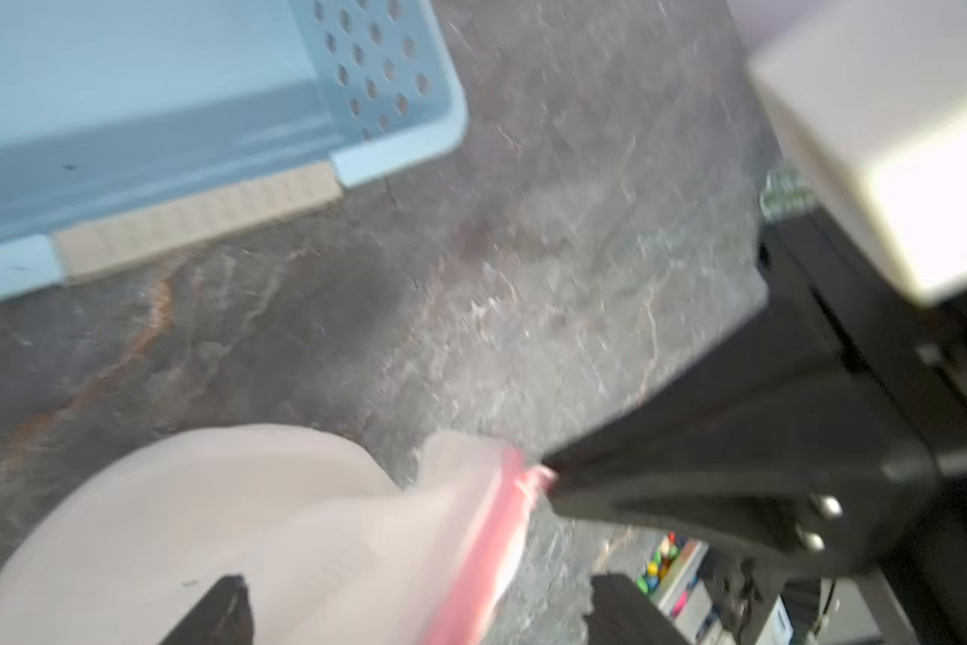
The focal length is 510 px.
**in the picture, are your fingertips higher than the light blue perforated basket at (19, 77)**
no

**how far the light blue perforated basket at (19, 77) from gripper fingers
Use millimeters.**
222

